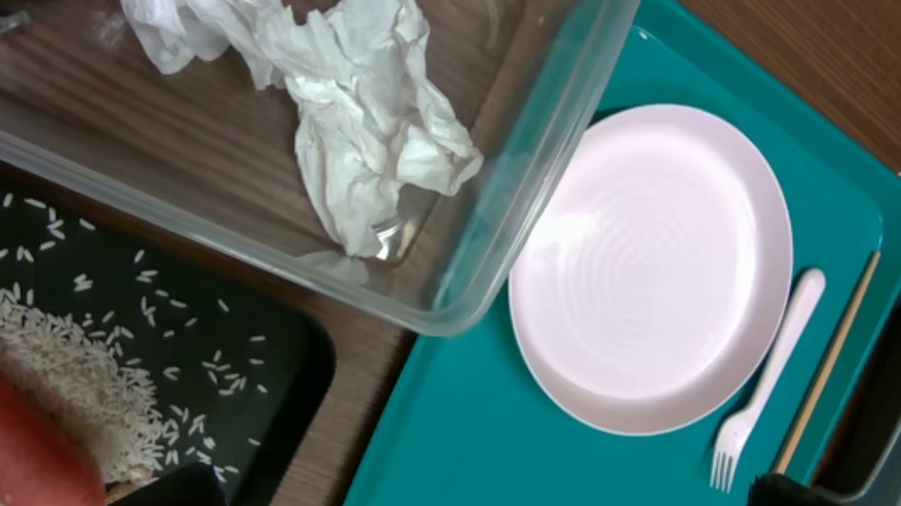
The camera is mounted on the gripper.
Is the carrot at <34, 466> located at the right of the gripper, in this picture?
nope

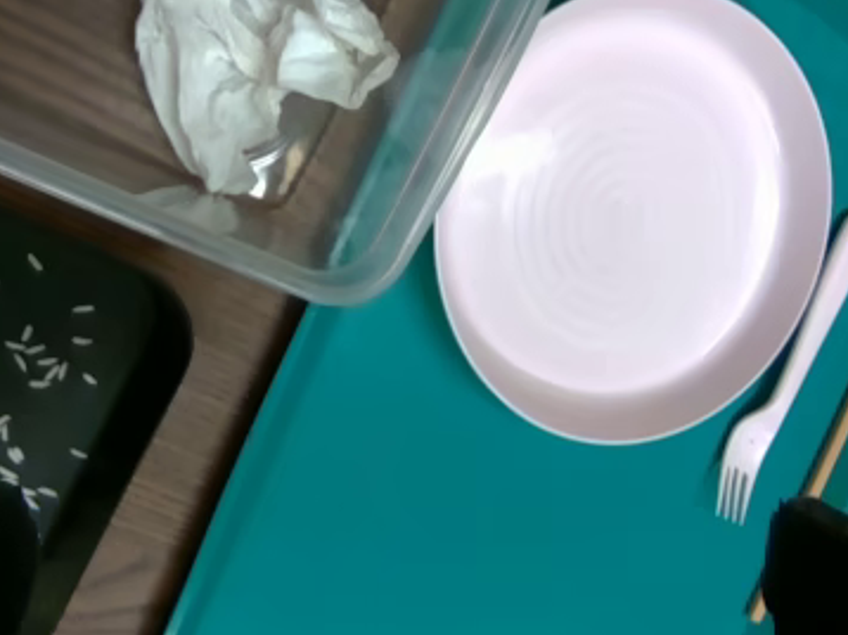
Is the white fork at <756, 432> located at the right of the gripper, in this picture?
yep

